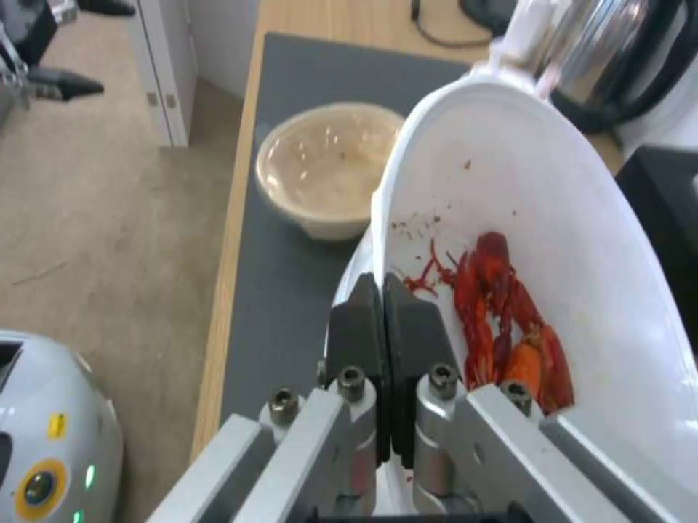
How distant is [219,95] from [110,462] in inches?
49.54

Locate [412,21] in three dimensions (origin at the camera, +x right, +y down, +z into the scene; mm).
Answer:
(129, -380, 729)

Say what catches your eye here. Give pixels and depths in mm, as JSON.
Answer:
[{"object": "red crayfish shells", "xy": [502, 319], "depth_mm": 216}]

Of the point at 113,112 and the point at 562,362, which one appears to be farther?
the point at 113,112

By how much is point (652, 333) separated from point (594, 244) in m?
0.05

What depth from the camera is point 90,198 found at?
1.33 metres

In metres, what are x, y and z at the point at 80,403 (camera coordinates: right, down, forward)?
(-0.628, 0.243, 0.814)

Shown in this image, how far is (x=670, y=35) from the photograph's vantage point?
0.54 m

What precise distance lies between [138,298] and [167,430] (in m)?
0.36

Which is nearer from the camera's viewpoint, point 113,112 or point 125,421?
point 125,421

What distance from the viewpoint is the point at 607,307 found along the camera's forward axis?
0.683ft

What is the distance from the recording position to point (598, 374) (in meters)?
0.21

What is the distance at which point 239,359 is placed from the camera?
0.36 meters

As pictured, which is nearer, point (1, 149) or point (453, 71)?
point (453, 71)

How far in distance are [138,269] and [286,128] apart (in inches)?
41.32

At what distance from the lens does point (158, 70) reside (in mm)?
1282

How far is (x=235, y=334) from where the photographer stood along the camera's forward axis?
14.73 inches

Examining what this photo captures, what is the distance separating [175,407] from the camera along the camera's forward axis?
106.8cm
